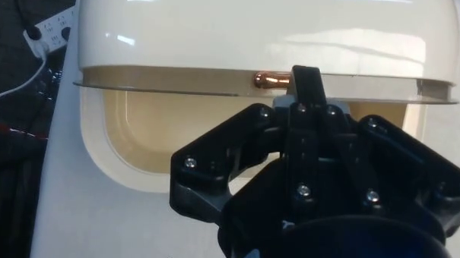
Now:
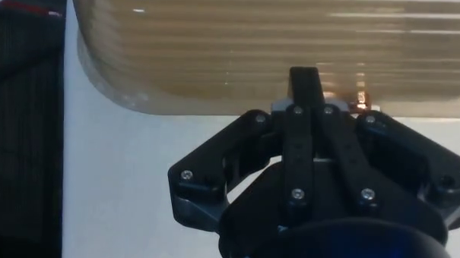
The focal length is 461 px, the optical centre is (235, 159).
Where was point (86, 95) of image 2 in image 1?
[62, 185]
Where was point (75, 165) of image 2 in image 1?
[42, 250]
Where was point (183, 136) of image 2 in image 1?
[145, 222]
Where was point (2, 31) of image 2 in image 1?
out of view
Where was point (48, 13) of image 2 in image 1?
[10, 130]
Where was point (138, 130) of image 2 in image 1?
[104, 217]
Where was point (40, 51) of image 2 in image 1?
[2, 162]
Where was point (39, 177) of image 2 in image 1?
out of view
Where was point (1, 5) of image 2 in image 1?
out of view
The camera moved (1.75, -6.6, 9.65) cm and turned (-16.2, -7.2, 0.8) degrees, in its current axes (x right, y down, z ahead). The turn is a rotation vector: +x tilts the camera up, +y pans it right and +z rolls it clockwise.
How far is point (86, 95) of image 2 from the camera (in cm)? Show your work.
Match in image 1: (62, 185)
Lens distortion: small
Without the rotation = (62, 185) rotated by (16.2, 7.2, -0.8) degrees = (122, 56)
Parallax in y = 56 - 95 = -39 px
Pixels from centre = 56 - 159 = -103 px
Depth = (focal length × move down - pixels from centre × move ahead) / parallax = (461 × (-6.6) - (-103) × 9.65) / (-39) = (-3042.6 - (-993.95)) / (-39) = -2048.65 / (-39) = 52.5 cm
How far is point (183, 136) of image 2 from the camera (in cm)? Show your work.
Match in image 1: (145, 222)
Lens distortion: small
Without the rotation = (145, 222) rotated by (16.2, 7.2, -0.8) degrees = (204, 91)
Parallax in y = 91 - 136 = -45 px
Pixels from centre = 91 - 159 = -68 px
Depth = (focal length × move down - pixels from centre × move ahead) / parallax = (461 × (-6.6) - (-68) × 9.65) / (-45) = (-3042.6 - (-656.2)) / (-45) = -2386.4 / (-45) = 53.0 cm
